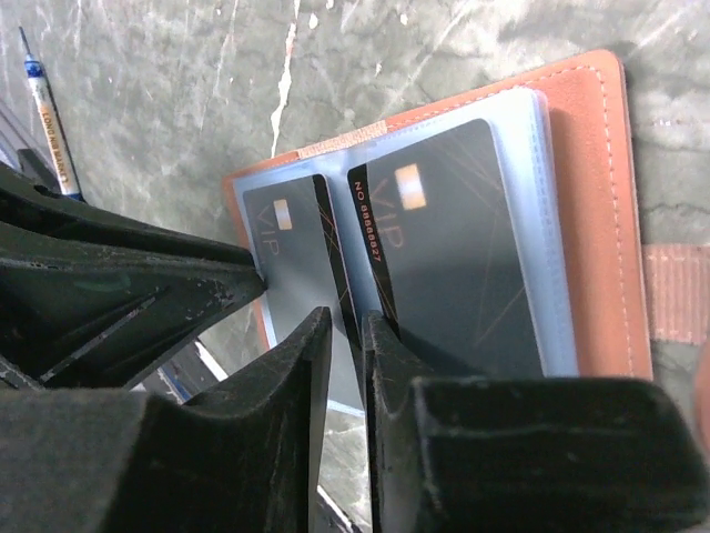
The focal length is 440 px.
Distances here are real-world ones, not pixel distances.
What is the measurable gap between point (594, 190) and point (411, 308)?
0.056 m

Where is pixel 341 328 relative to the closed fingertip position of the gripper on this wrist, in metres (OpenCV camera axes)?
(-0.005, 0.006, 0.004)

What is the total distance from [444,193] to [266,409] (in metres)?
0.066

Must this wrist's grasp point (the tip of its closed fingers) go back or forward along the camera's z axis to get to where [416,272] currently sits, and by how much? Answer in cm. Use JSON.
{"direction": "back", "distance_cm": 3.0}

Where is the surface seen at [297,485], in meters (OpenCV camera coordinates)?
(-0.012, 0.040, 0.079)

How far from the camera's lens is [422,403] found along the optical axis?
1.29 inches

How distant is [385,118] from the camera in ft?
0.426

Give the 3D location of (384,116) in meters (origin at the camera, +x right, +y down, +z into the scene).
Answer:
(0.006, -0.044, 0.130)

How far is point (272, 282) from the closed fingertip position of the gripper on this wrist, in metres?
0.046

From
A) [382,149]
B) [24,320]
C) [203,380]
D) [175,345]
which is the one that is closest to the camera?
[382,149]

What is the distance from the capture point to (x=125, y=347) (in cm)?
16.1

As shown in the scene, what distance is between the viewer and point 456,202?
10.5 centimetres

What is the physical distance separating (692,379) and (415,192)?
0.075m

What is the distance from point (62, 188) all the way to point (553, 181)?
0.373m

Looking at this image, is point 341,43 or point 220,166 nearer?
point 341,43

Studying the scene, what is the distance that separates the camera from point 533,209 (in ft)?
0.305

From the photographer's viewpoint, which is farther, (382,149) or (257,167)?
(257,167)

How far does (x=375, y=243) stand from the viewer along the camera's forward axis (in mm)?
129

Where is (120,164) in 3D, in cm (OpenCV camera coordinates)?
(-15.5, -6.3, 27.6)

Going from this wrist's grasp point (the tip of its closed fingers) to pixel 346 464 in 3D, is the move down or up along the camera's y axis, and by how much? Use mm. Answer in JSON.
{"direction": "down", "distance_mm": 75}

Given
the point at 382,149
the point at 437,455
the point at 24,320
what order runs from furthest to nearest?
the point at 24,320
the point at 382,149
the point at 437,455

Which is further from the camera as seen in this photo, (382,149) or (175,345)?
(175,345)

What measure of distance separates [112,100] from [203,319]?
17.1cm

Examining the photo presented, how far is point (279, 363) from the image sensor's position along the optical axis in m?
0.096

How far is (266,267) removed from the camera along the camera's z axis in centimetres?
17.9

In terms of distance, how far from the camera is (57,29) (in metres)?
0.282

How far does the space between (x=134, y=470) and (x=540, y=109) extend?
91 millimetres
